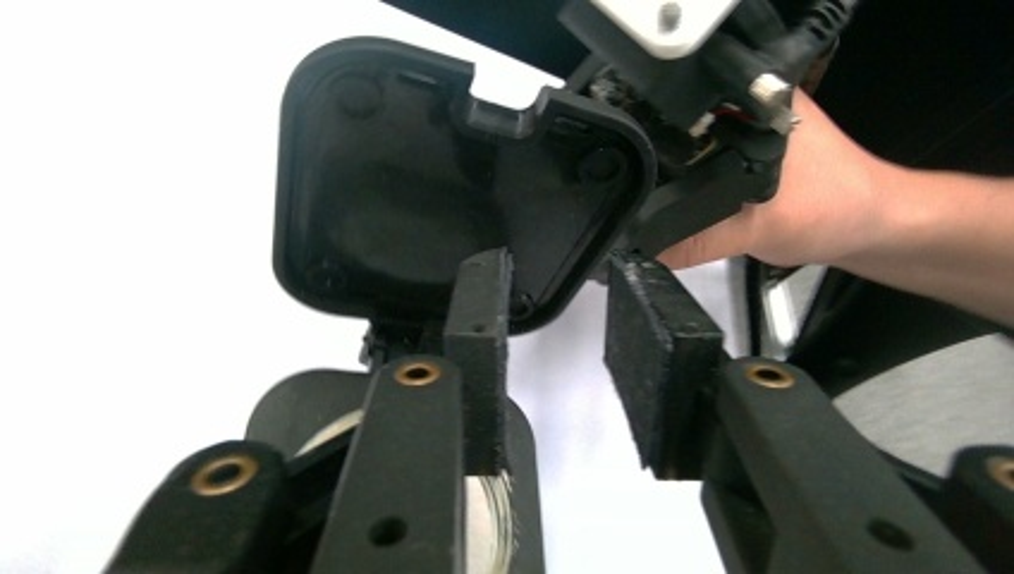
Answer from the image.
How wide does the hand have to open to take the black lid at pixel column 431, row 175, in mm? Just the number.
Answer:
70
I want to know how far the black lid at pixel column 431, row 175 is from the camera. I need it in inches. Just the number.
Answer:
4.2
